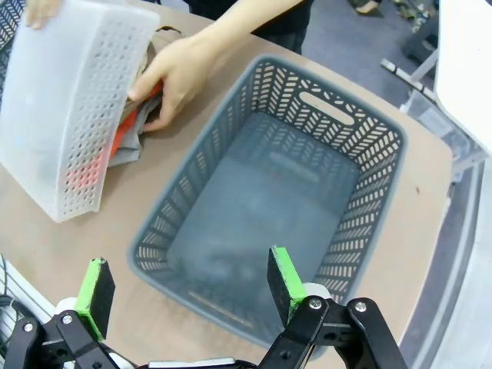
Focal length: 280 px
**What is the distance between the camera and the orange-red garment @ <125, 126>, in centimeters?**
35.3

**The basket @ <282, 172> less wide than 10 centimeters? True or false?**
False.

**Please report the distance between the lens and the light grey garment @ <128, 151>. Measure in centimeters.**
39.7

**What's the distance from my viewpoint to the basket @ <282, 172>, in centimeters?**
41.9

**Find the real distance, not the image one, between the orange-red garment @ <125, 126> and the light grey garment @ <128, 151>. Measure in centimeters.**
5.4

